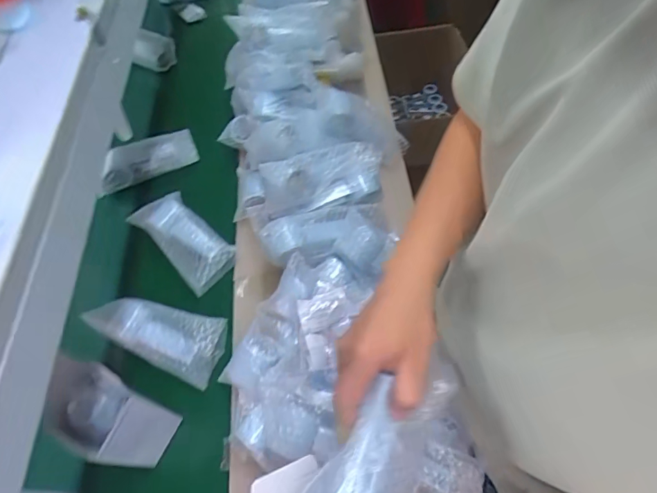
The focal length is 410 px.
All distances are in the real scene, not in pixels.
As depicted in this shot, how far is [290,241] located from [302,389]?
0.218 metres

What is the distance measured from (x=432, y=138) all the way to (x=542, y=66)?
1.219 metres

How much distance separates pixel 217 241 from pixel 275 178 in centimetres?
17.9

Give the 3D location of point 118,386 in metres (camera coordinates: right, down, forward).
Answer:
(-0.253, 0.168, 0.496)

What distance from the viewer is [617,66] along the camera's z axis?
19.8 cm

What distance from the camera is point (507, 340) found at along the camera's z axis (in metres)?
0.326

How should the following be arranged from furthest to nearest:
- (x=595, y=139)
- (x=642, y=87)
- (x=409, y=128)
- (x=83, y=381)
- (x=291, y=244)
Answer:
(x=409, y=128), (x=291, y=244), (x=83, y=381), (x=595, y=139), (x=642, y=87)

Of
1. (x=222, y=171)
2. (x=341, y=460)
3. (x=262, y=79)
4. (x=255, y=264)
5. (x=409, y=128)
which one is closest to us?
(x=341, y=460)

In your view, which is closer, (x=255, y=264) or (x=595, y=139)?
(x=595, y=139)

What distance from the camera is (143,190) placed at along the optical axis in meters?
0.884

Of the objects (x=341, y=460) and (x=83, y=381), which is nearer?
(x=341, y=460)

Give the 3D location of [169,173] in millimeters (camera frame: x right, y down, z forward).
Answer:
(-336, -154, 870)

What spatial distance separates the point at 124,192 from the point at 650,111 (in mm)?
892

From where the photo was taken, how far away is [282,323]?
60.7cm

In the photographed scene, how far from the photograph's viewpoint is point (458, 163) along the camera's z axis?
0.412 m

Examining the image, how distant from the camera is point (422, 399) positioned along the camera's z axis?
32.2cm

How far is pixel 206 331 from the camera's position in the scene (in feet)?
2.088

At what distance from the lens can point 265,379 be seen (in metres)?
0.557

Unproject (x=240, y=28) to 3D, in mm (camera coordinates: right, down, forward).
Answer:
(-180, -447, 844)

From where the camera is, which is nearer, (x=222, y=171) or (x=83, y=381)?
(x=83, y=381)

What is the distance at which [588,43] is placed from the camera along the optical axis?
217 mm

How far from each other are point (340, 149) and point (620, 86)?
524 millimetres

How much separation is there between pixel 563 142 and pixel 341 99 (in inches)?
25.38
